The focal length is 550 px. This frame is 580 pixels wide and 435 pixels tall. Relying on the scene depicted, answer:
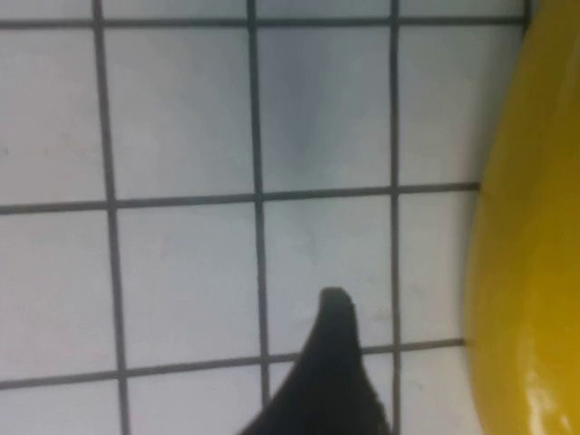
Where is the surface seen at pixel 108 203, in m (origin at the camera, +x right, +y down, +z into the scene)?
(-0.050, -0.007, 0.153)

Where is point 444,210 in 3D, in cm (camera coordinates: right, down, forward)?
(4.8, -0.6, 16.7)

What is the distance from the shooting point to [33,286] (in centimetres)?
15.4

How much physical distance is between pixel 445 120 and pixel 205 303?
0.293 feet

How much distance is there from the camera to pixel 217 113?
15.3 centimetres

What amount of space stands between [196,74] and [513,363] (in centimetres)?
11.5

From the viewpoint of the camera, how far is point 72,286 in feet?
0.51

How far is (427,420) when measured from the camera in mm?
177

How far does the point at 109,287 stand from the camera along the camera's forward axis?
0.16m

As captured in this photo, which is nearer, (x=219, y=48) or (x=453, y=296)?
(x=219, y=48)

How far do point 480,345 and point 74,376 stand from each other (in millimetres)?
114

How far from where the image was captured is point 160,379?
6.39 inches

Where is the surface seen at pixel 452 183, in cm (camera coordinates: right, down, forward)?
(5.0, -1.4, 16.6)

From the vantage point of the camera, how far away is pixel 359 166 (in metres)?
0.16

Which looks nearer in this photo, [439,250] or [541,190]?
[541,190]

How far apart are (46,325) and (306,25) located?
111 millimetres

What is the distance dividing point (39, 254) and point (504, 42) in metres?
0.15

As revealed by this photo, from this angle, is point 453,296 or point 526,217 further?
point 453,296

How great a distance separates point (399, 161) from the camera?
0.16 metres

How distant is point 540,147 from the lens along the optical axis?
5.43 inches

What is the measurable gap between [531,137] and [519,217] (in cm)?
2.0
